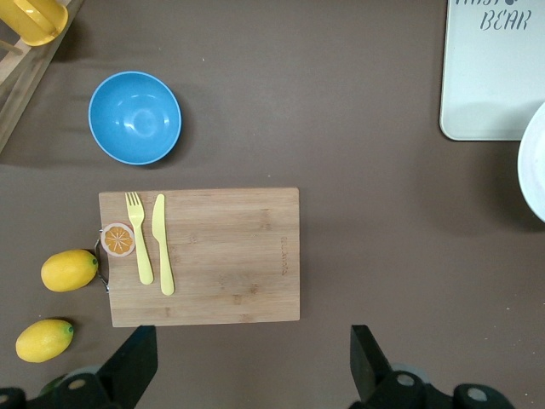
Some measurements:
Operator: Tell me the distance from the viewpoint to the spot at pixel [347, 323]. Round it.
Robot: 0.61 m
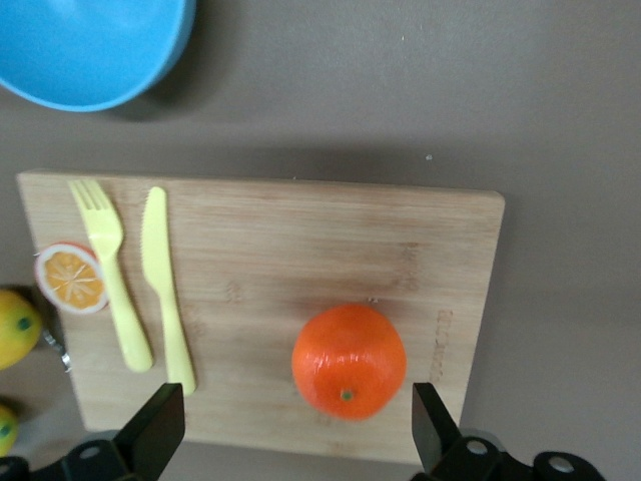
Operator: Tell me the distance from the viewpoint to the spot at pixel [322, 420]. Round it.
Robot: 0.32 m
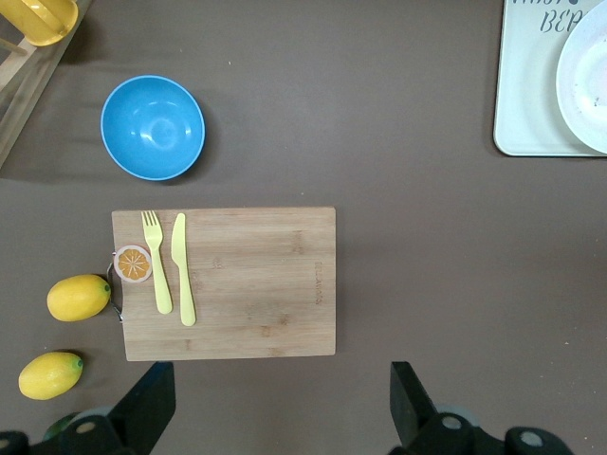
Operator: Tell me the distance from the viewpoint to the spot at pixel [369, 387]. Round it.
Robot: 0.61 m
